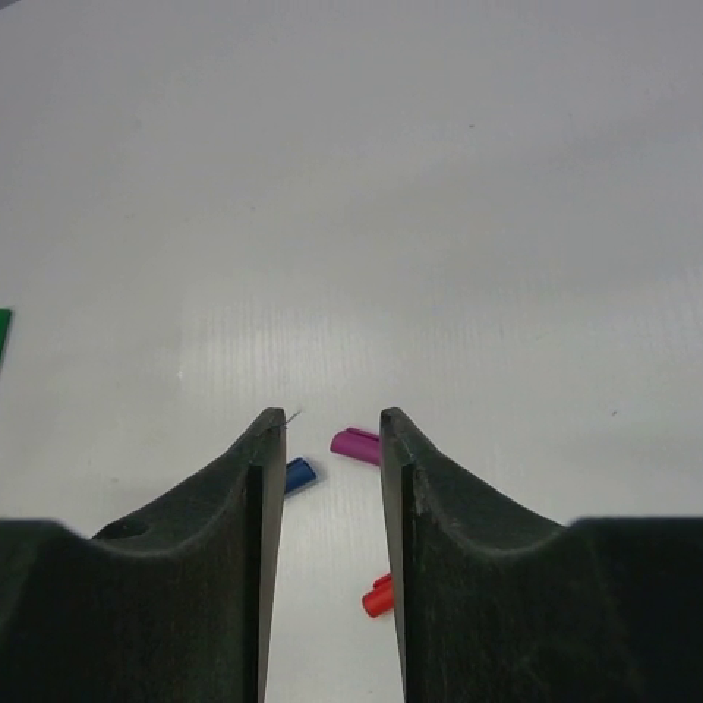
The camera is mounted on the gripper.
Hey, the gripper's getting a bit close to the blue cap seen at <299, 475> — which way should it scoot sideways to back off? right
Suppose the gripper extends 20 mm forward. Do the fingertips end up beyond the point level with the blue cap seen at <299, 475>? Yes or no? no
